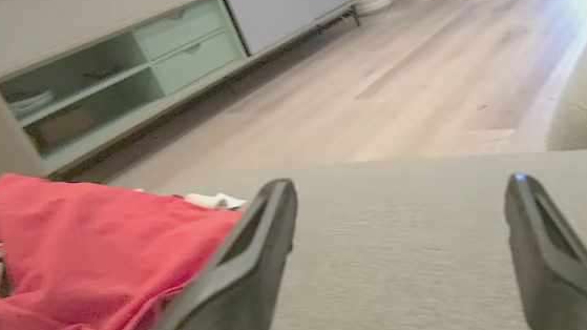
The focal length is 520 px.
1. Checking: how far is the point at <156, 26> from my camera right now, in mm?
That's 2192 mm.
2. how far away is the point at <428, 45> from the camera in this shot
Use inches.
84.4 in or so.
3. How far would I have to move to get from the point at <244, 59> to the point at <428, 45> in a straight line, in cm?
86.4 cm or so.
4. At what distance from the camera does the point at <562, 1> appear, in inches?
Somewhere near 77.9 in.
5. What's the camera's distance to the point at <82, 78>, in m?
Roughly 2.261 m from the viewpoint.
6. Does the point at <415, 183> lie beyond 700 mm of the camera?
No.
